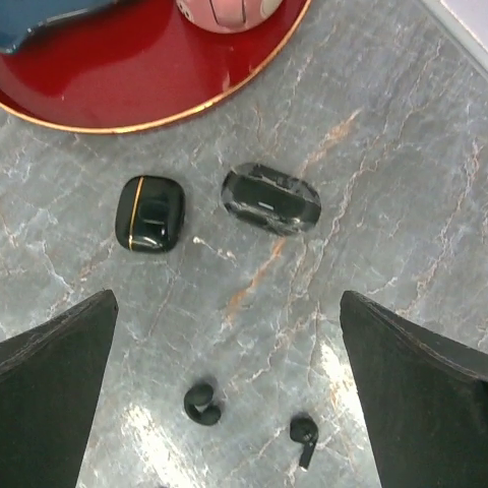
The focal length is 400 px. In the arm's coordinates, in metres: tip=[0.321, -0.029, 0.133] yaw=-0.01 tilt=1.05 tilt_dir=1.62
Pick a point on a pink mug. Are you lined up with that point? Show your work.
Pink mug: at (217, 15)
Going straight down, the gripper lands at: (247, 308)
Gap right in the image: about -0.009 m
Gap up in the image: about 0.153 m
Image right, in the arm's axes = (cos(yaw), sin(yaw)) = (cos(-0.01), sin(-0.01)) = (1.000, -0.010)
Image up, in the arm's axes = (-sin(yaw), cos(yaw)) = (0.010, 1.000)
Move = gap right * image right + gap up * image up = -0.009 * (1.000, -0.010) + 0.153 * (0.010, 1.000) = (-0.007, 0.153) m
Goal = tip + move = (0.321, -0.029) + (-0.007, 0.153) = (0.314, 0.124) m
Distance to move = sqrt((-0.007)^2 + 0.153^2) = 0.153 m
Lined up (within 0.02 m)? 0.153 >= 0.02, so no
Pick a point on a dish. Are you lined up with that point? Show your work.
Dish: at (78, 78)
Going straight down, the gripper lands at: (247, 308)
Gap right in the image: about -0.126 m
Gap up in the image: about 0.175 m
Image right, in the arm's axes = (cos(yaw), sin(yaw)) = (cos(-0.01), sin(-0.01)) = (1.000, -0.010)
Image up, in the arm's axes = (-sin(yaw), cos(yaw)) = (0.010, 1.000)
Move = gap right * image right + gap up * image up = -0.126 * (1.000, -0.010) + 0.175 * (0.010, 1.000) = (-0.124, 0.176) m
Goal = tip + move = (0.321, -0.029) + (-0.124, 0.176) = (0.197, 0.147) m
Distance to move = sqrt((-0.124)^2 + 0.176^2) = 0.215 m
Lined up (within 0.02 m)? 0.215 >= 0.02, so no
